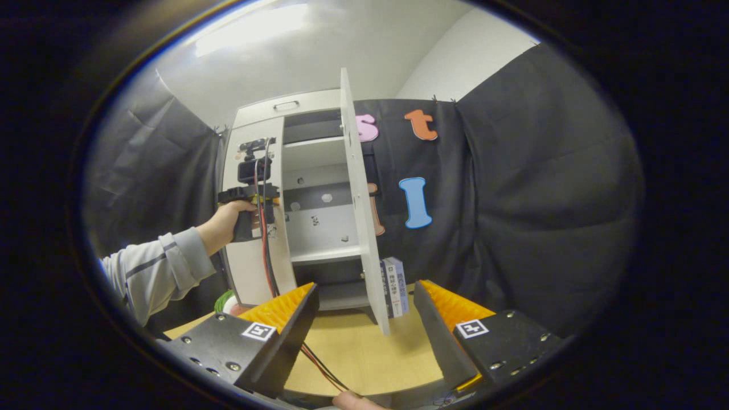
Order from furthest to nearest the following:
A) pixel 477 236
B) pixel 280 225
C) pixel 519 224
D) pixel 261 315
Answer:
pixel 477 236, pixel 519 224, pixel 280 225, pixel 261 315

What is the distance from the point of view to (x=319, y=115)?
63.3 centimetres

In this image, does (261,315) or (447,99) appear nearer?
(261,315)

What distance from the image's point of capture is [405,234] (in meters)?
0.961

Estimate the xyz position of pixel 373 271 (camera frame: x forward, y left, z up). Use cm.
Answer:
(31.9, -1.5, -13.0)

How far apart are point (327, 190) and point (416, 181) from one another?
18.61 inches

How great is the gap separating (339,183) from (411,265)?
63.7cm

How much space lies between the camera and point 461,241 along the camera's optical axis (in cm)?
94.2

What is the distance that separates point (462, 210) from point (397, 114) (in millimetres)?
775

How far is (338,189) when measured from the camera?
867 mm

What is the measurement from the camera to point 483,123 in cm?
79.1

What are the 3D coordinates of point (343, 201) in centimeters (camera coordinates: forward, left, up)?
(86.3, 10.5, 4.4)

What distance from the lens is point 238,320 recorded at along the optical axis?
0.063m

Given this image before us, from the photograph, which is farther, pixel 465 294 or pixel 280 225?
pixel 465 294

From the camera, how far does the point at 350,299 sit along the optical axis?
0.627m

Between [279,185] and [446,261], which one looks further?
[446,261]

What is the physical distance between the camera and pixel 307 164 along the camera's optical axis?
80.8cm

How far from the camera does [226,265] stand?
1.609ft

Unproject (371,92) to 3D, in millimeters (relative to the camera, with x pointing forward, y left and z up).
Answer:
(2060, -73, 1845)

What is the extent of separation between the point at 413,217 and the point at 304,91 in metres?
0.888

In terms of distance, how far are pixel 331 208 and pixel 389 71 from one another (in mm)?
2140

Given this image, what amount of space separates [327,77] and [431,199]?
1945mm

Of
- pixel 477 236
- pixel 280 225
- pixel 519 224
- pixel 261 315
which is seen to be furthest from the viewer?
pixel 477 236
